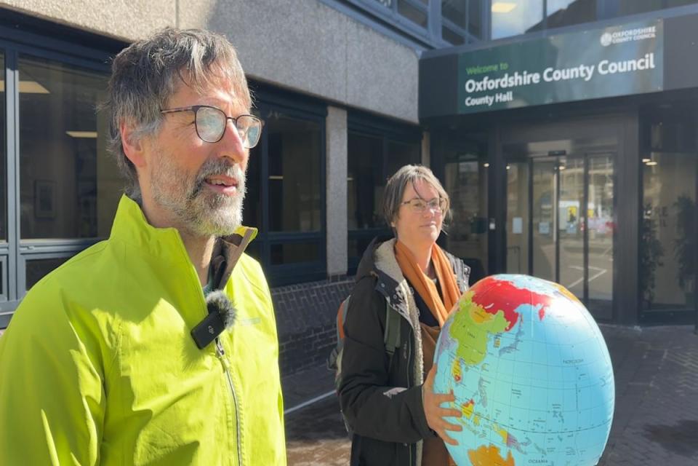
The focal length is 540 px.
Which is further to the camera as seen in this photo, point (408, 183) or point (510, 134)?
point (510, 134)

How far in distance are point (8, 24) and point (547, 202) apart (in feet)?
28.1

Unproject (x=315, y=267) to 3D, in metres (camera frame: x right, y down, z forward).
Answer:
(-0.45, 0.46, 7.23)

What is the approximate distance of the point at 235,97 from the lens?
1508 mm

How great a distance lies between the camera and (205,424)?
130cm

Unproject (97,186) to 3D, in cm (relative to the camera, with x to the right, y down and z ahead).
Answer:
(-229, -43, 489)

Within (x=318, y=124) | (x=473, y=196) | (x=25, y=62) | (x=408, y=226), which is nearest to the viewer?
(x=408, y=226)

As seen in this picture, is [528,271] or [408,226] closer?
[408,226]

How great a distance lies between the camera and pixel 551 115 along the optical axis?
9062mm

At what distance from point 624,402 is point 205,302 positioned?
5481 mm

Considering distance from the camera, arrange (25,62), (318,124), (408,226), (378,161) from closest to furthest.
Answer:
(408,226) → (25,62) → (318,124) → (378,161)

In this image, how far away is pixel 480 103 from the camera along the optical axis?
8.84 metres

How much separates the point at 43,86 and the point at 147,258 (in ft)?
13.0

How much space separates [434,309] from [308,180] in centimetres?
528

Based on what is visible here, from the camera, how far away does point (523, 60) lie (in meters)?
8.43

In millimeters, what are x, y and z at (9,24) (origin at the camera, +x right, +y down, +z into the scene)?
(-2618, -1608, 4156)

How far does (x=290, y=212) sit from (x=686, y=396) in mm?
4960

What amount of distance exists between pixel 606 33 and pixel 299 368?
641 cm

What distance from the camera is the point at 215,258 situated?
165cm

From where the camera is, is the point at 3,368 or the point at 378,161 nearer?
the point at 3,368

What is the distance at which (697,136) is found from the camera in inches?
368

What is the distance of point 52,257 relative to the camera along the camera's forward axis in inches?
180

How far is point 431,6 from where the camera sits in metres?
9.63
